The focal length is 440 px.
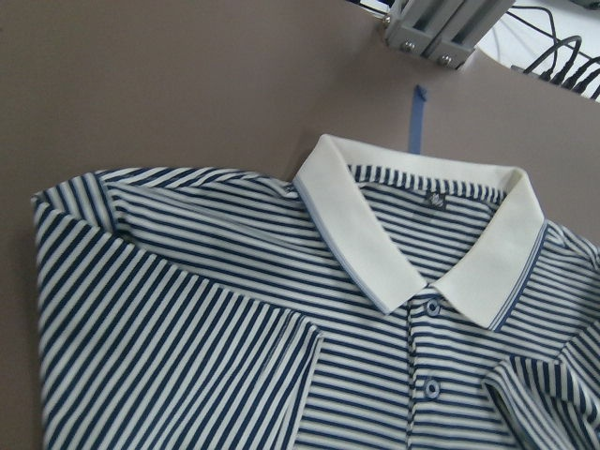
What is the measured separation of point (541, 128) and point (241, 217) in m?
0.271

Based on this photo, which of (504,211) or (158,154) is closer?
(158,154)

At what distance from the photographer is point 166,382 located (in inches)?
8.54

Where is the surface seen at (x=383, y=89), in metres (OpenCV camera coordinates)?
(0.063, -0.105, 0.331)

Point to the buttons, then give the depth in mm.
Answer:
(430, 307), 272 mm

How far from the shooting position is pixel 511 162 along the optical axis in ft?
1.125

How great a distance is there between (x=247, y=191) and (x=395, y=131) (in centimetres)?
12.7

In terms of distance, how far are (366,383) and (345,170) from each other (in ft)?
0.420

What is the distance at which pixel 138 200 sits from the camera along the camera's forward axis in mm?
236

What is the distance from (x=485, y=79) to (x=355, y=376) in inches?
10.66

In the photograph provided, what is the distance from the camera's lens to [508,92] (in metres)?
0.369

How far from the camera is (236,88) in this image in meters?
0.294

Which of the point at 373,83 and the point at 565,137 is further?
the point at 565,137

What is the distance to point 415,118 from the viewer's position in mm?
330

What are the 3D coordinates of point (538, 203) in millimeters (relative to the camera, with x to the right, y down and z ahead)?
(172, -17, 316)

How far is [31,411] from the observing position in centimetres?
20.3

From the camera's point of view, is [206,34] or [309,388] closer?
[309,388]

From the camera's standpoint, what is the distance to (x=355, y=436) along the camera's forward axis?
237mm
